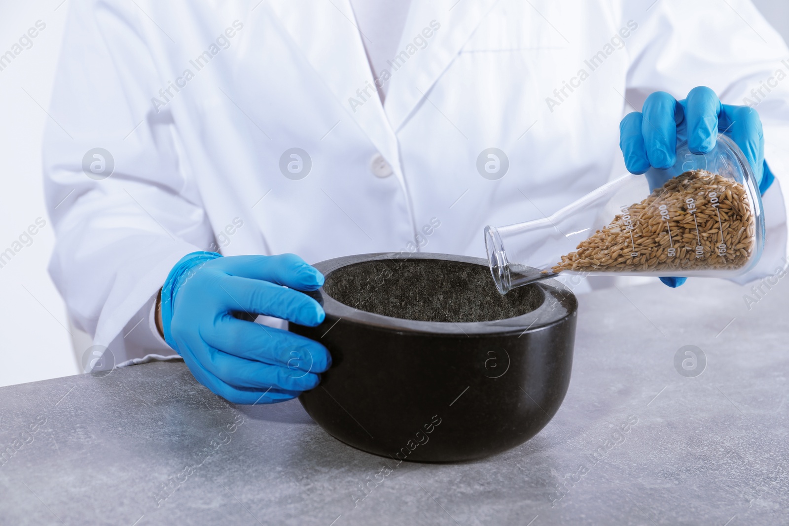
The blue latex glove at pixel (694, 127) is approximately eighty-eight millimetres in width.
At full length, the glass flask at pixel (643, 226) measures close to one hundred forty-six millimetres.
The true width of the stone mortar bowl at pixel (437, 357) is one hundred thirty-six millimetres.
